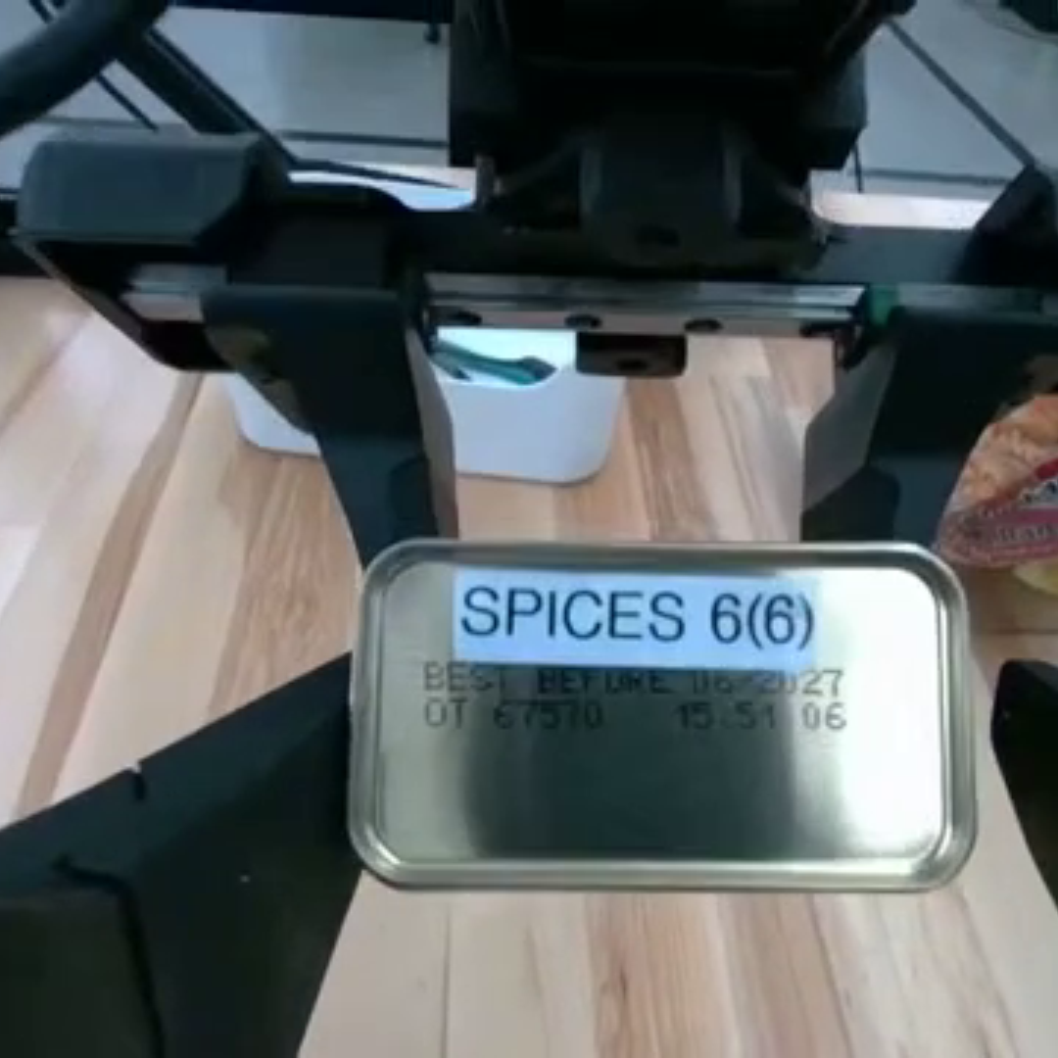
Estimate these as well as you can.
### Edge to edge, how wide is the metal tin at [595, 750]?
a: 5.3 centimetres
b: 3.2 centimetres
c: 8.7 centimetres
b

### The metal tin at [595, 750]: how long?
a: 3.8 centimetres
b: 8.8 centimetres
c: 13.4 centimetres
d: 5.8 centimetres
d

